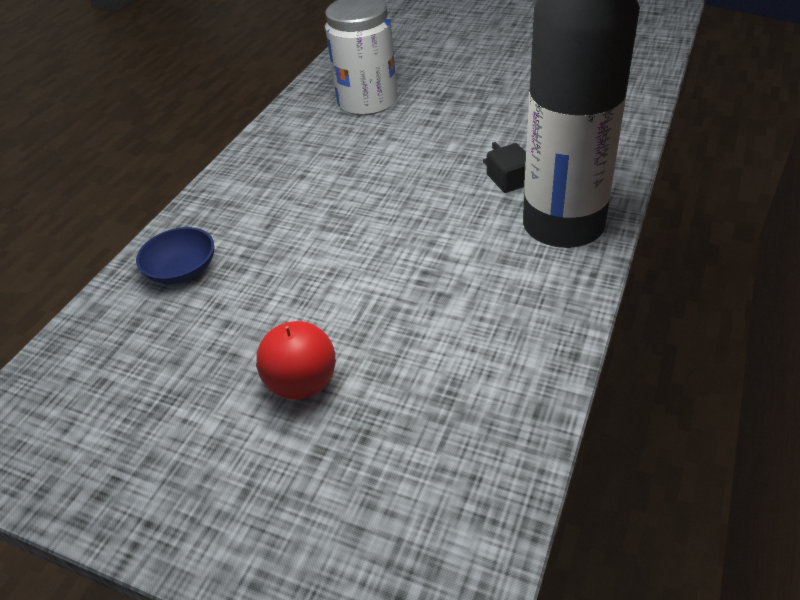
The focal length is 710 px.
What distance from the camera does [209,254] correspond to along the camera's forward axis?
2.420 ft

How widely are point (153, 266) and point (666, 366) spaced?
41.43 inches

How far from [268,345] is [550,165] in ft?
1.032

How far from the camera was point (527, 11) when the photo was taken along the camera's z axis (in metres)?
1.152

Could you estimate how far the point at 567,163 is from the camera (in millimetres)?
667

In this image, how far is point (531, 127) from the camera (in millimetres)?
675

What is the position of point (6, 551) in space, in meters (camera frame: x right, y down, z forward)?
(-0.694, 0.443, 1.250)

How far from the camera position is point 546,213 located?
2.355 feet

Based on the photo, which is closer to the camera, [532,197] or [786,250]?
[532,197]

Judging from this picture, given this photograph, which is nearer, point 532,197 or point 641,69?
point 532,197

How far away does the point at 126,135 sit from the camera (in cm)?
223.8

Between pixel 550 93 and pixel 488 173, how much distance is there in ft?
0.679

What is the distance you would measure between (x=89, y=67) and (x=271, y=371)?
96.32 inches

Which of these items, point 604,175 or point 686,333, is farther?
point 686,333

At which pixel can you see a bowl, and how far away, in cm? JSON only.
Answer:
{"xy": [176, 255], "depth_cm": 77.4}

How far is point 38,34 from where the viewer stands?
286.1cm

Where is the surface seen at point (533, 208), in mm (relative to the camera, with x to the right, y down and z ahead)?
(137, -94, 729)

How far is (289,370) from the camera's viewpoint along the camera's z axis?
22.95 inches
